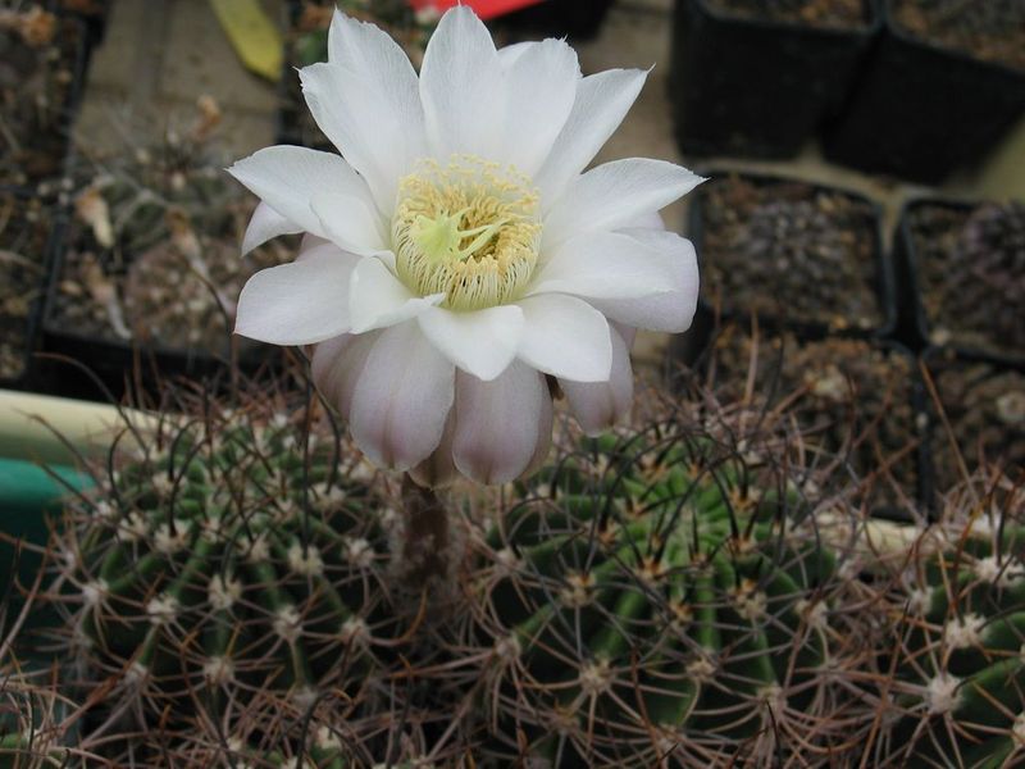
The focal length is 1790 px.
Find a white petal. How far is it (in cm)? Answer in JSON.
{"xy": [368, 105], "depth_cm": 32.7}
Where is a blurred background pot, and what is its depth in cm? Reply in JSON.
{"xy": [791, 255], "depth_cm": 57.4}
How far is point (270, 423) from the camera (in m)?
0.406
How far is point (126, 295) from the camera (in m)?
0.539
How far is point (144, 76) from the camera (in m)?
0.638
